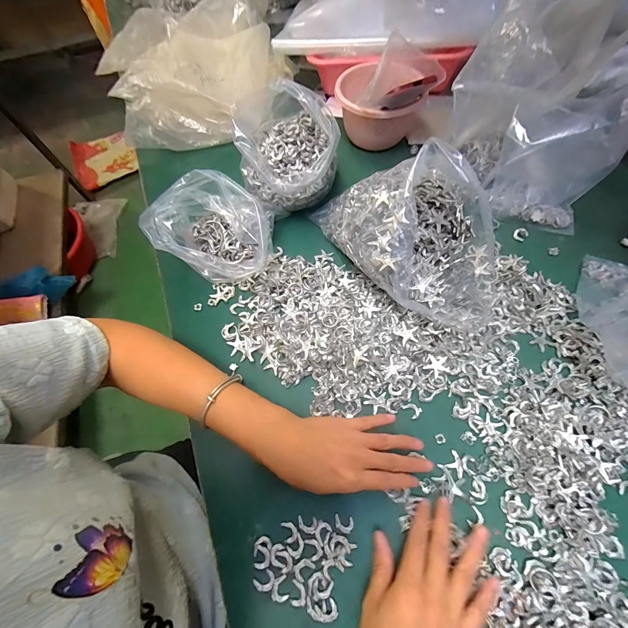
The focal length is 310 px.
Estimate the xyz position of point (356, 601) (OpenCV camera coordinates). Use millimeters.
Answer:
(38, 258, 276)

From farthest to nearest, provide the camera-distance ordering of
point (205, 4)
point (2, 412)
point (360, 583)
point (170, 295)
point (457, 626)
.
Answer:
point (205, 4), point (170, 295), point (360, 583), point (457, 626), point (2, 412)

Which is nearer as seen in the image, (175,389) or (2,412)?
(2,412)

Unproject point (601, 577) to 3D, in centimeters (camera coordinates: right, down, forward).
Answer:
(25.9, 23.7, 27.7)

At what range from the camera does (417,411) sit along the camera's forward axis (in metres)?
0.35

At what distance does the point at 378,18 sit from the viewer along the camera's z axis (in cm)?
55.6

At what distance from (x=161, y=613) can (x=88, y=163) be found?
1.96m

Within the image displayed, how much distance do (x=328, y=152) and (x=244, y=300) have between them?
21.8cm

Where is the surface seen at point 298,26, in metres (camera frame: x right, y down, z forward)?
(-0.030, -0.552, 0.591)

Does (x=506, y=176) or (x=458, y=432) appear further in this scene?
(x=506, y=176)

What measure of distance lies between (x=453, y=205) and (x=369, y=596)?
1.312ft

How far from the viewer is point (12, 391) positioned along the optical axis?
0.22 meters

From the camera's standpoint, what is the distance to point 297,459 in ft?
0.93

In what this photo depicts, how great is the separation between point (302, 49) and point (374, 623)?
0.78 m

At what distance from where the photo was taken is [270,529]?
0.31m

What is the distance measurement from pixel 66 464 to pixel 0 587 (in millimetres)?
104

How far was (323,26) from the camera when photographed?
576 mm

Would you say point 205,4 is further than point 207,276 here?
Yes

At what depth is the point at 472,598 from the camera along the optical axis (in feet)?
0.86

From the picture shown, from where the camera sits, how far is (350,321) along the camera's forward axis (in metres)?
0.39

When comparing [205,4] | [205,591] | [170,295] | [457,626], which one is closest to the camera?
[457,626]

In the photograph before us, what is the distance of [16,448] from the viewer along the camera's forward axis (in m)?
0.21

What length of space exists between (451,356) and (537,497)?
6.15 inches
